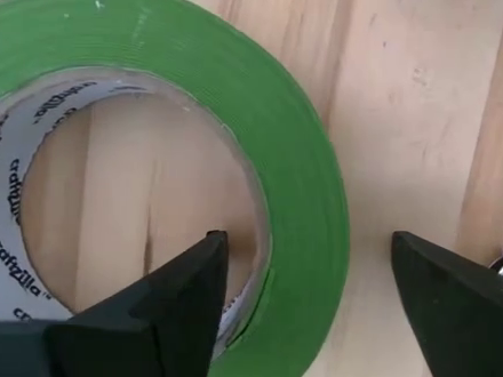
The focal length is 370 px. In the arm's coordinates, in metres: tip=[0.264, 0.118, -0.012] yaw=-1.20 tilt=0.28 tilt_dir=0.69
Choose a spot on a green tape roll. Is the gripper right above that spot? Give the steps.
Green tape roll: at (60, 27)
Where the gripper would land: (314, 251)
Offset right in the image ≈ -0.056 m
Offset up in the image ≈ 0.057 m
Image right, in the arm's axes = (cos(yaw), sin(yaw)) = (cos(-1.20), sin(-1.20)) = (0.362, -0.932)
Image up, in the arm's axes = (-sin(yaw), cos(yaw)) = (0.932, 0.362)
Move = offset right × image right + offset up × image up = -0.056 × (0.362, -0.932) + 0.057 × (0.932, 0.362) = (0.033, 0.073) m
Target = tip + move = (0.264, 0.118) + (0.033, 0.073) = (0.297, 0.191) m
Distance to move = √(0.033² + 0.073²) = 0.080 m
Lined up (within 0.02 m)? 0.080 ≥ 0.02, so no
